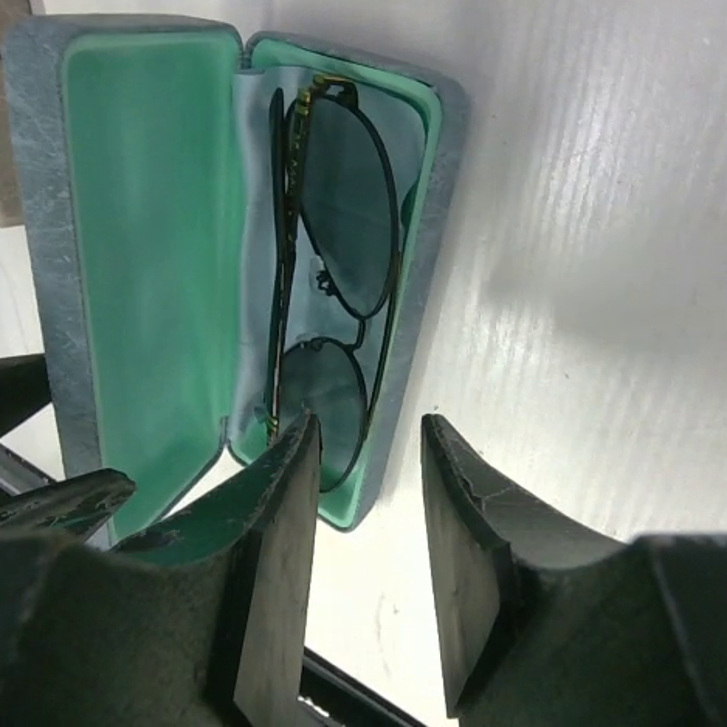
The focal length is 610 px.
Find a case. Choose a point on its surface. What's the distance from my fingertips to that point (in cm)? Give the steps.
Where the fingertips would meet: pixel (370, 425), depth ≈ 14.9 cm
Case: pixel (138, 113), depth ≈ 14.5 cm
Ahead = object depth - fingertip depth = 14.5 - 14.9 = -0.4 cm
Right of the fingertips ≈ -5.6 cm
Down from the fingertips ≈ -7.6 cm
Distance = √(ahead² + right² + down²) = √((-0.4)² + (-5.6)² + (-7.6)²) = 9.4 cm
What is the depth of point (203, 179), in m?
0.180
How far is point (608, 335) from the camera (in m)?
0.157
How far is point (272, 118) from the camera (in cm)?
16.8
